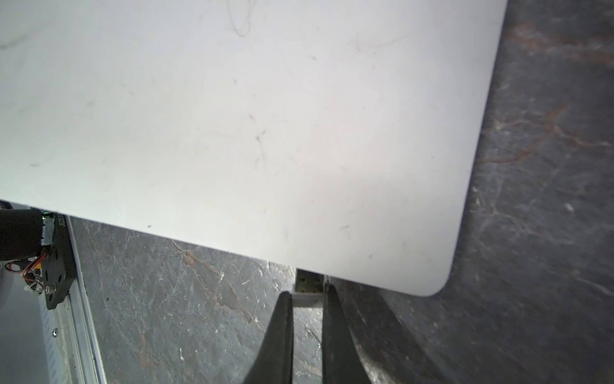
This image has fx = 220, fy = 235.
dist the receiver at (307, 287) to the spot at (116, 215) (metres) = 0.080
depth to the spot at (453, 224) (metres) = 0.079
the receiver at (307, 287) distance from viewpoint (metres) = 0.092
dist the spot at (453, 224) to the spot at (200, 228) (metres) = 0.094
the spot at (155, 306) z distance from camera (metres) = 0.182
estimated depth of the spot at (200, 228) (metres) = 0.082
